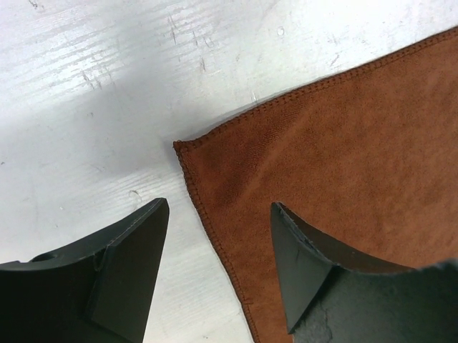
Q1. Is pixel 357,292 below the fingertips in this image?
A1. Yes.

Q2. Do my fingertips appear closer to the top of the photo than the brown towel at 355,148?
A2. No.

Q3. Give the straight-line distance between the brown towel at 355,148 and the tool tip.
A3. 12.5 centimeters.

